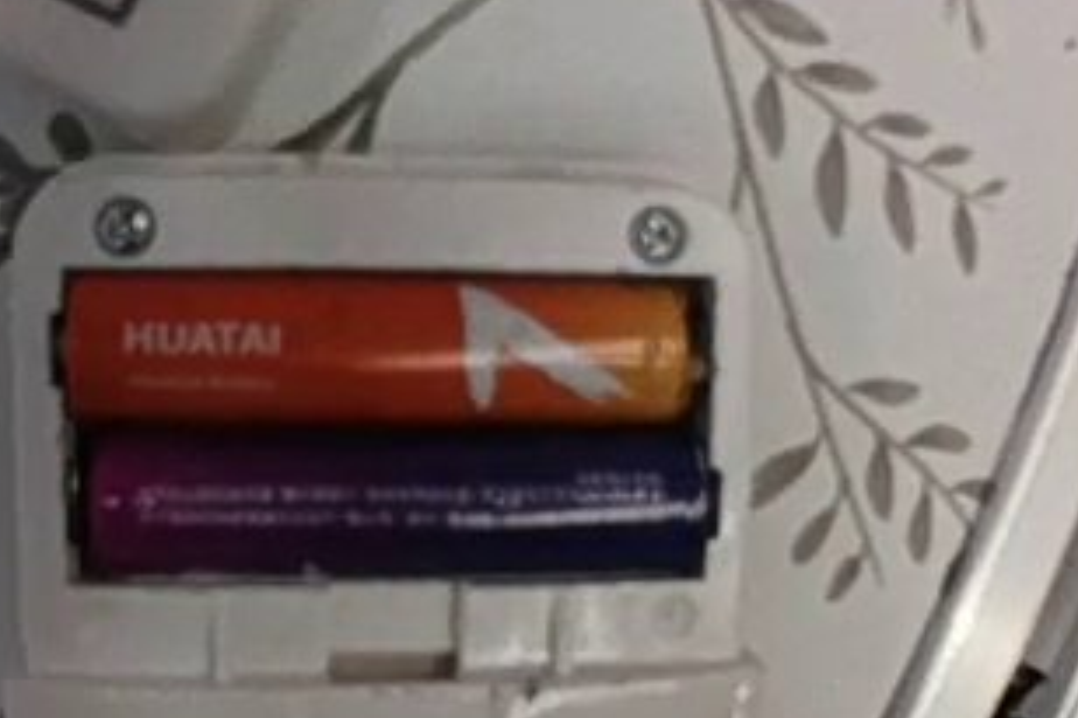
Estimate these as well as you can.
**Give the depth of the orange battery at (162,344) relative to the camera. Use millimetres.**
The depth is 82 millimetres.

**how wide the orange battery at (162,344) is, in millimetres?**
I'd estimate 10 millimetres.

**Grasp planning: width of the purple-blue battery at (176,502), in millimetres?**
Approximately 10 millimetres.

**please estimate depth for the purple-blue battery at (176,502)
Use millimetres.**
The purple-blue battery at (176,502) sits about 82 millimetres away.

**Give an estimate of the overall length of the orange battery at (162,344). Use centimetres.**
It comes to about 4.5 centimetres.

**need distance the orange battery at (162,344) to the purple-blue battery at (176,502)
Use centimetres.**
1.1 centimetres

